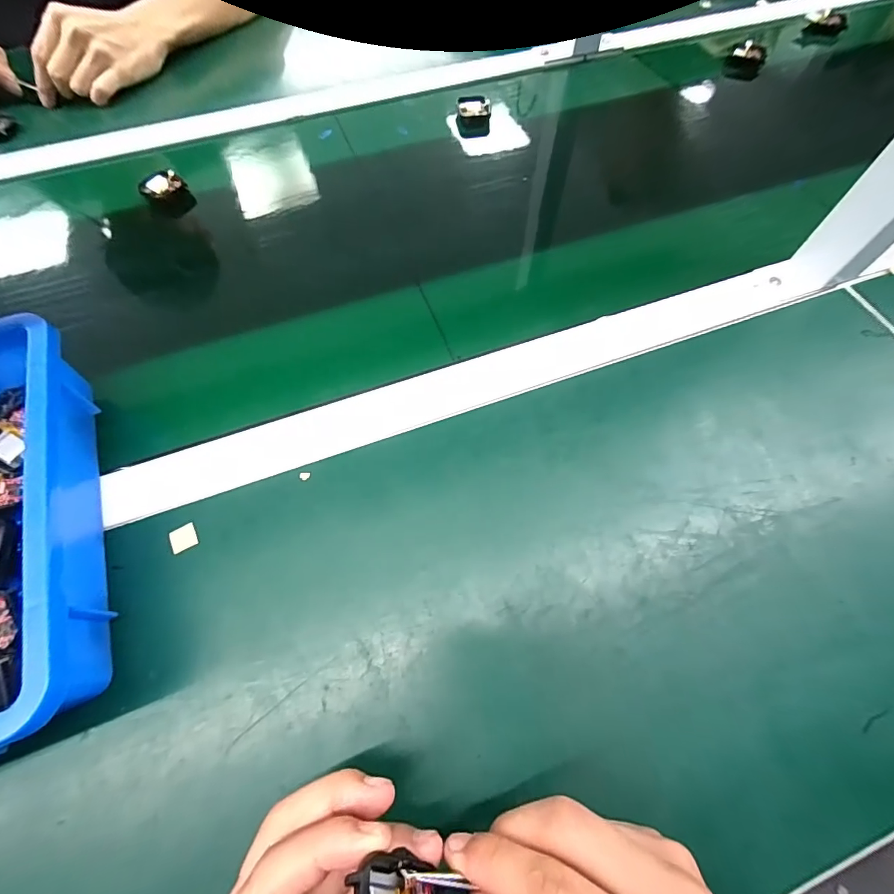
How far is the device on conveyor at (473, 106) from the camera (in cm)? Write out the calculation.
Edges: (456, 108), (491, 105)
True span ≈ 4.1 cm
Span in pixels = √((491 - 456)² + (108 - 105)²) = 35 px
Focal length ≈ 420 px
Distance = focal length × true span / span in pixels = 420 × 4.1 / 35 = 49.2 cm
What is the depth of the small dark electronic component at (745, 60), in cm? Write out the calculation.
Edges: (724, 60), (766, 60)
True span ≈ 5.6 cm
Span in pixels = 766 - 724 = 42 px
Distance = focal length × true span / span in pixels = 420 × 5.6 / 42 = 56.0 cm
